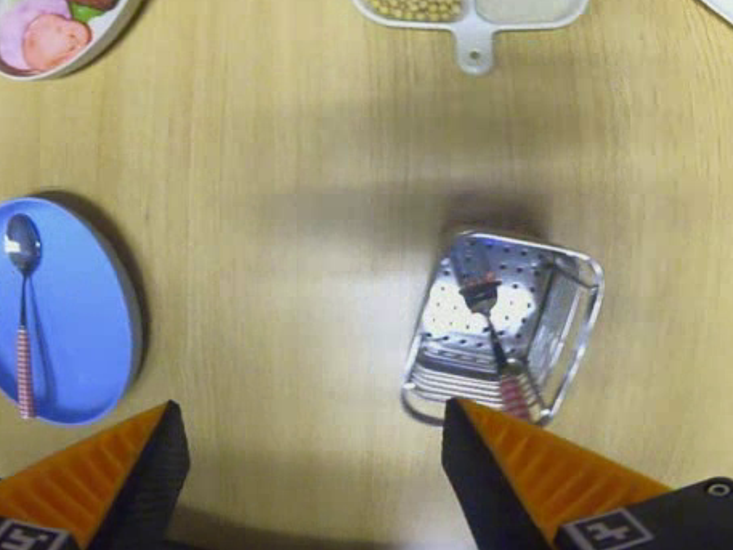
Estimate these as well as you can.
As the crow flies, the blue plate located at (89, 310) to the spoon located at (23, 310) is 69 millimetres.
Looking through the camera, point (255, 449) is about 370 millimetres away.
Looking at point (568, 486) and the round table located at (265, 133), the camera sits closer to point (568, 486).
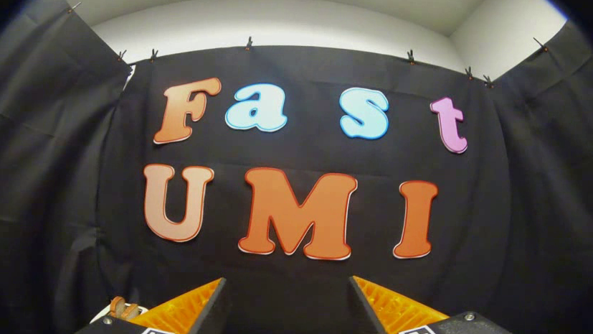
As the crow flies, point (221, 106) to point (260, 309) is 799 millimetres.
Looking through the camera, point (323, 193) is about 696 millimetres away.
Looking at point (285, 285) and point (221, 106), the camera sits closer to point (285, 285).
